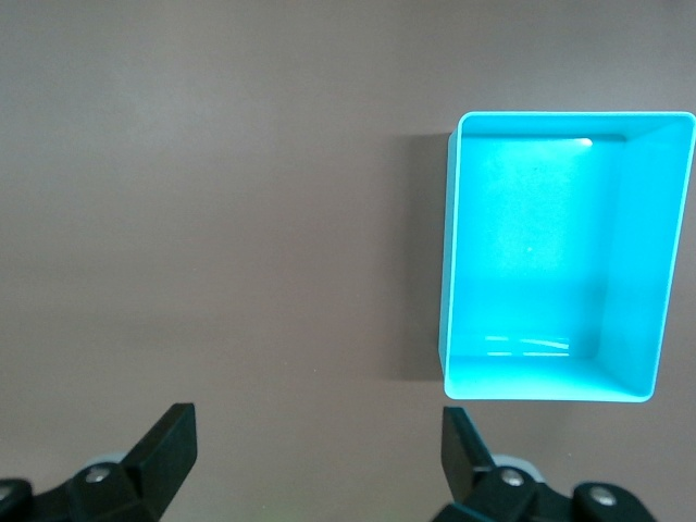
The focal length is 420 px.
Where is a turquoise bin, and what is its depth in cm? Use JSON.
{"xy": [563, 212], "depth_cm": 54.1}
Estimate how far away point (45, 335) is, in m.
0.600
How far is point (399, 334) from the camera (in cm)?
58.1
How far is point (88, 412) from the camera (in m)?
0.622
